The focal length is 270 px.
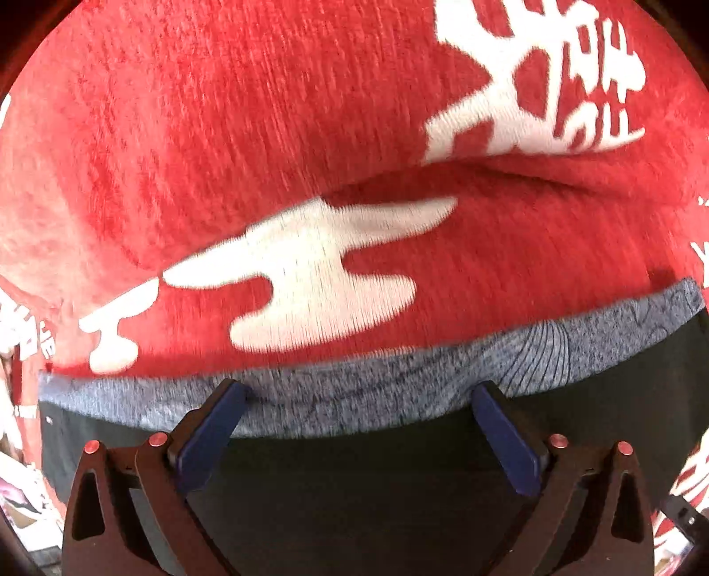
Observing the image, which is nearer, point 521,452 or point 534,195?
point 521,452

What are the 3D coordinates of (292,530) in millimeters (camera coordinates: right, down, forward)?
(-31, 115, 100)

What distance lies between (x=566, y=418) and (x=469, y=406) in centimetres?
5.7

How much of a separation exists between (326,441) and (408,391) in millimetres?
44

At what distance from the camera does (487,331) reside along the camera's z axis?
0.380ft

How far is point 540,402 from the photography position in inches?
4.07

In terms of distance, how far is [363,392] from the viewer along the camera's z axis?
11.7 centimetres

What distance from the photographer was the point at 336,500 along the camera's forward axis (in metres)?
0.10

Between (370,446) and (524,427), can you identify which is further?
(370,446)

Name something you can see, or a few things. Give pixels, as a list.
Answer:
- fold ridge (488, 173)
- grey-blue patterned band (399, 377)

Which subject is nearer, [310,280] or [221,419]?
[221,419]

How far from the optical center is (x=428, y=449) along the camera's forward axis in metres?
0.11

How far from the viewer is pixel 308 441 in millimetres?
115

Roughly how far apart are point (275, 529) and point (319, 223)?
0.524ft

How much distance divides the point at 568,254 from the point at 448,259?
0.254ft

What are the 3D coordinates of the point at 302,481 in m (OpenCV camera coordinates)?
(-0.025, 0.086, 0.109)

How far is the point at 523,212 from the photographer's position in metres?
0.13

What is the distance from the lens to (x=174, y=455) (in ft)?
0.19
